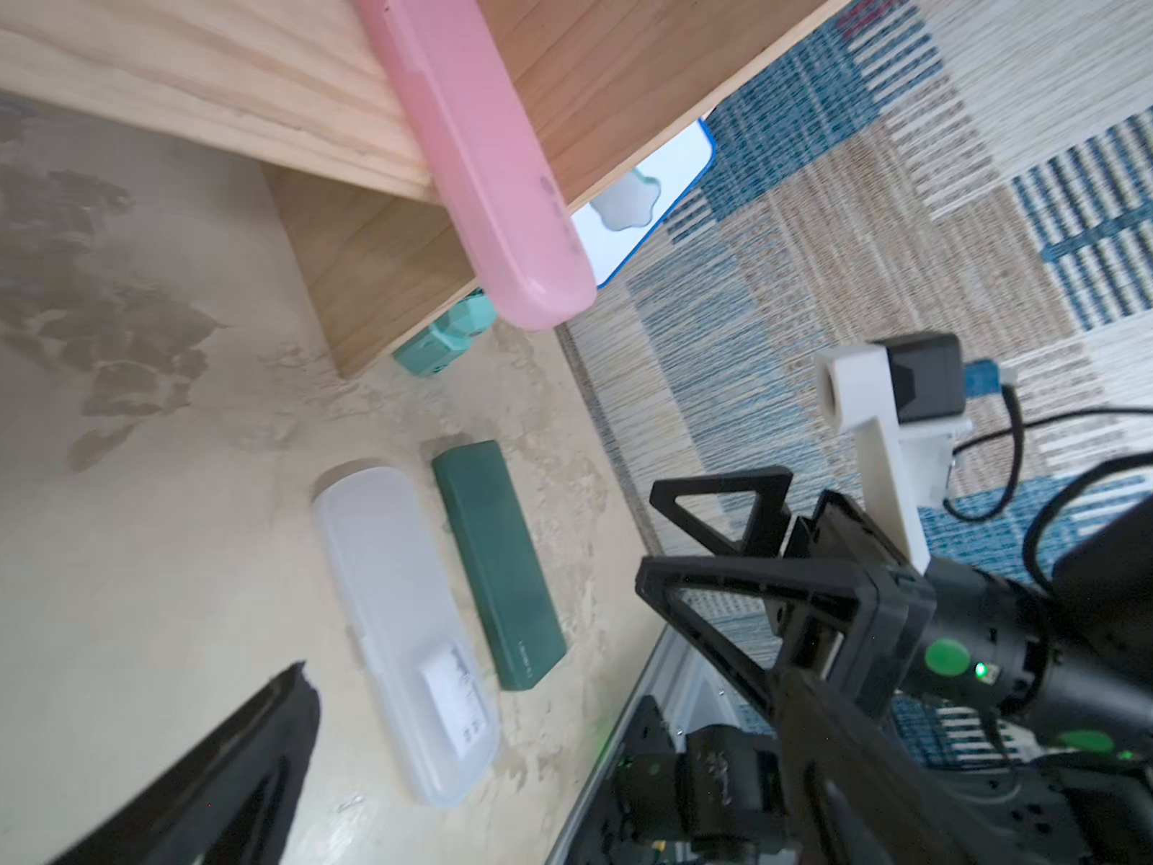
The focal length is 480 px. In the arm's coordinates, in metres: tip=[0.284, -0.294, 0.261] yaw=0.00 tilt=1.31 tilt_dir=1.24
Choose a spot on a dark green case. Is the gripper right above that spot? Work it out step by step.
Dark green case: at (519, 617)
Going straight down, the gripper lands at: (141, 778)
Gap right in the image ≈ 0.217 m
Gap up in the image ≈ 0.116 m
Image right, in the arm's axes = (cos(yaw), sin(yaw)) = (cos(0.00), sin(0.00)) = (1.000, 0.000)
Image up, in the arm's axes = (-sin(yaw), cos(yaw)) = (0.000, 1.000)
Move = gap right × image right + gap up × image up = 0.217 × (1.000, 0.000) + 0.116 × (0.000, 1.000) = (0.217, 0.116) m
Target = tip + move = (0.284, -0.294) + (0.217, 0.116) = (0.501, -0.178) m
Distance to move = √(0.217² + 0.116²) = 0.246 m
Lined up (within 0.02 m)? 0.246 ≥ 0.02, so no
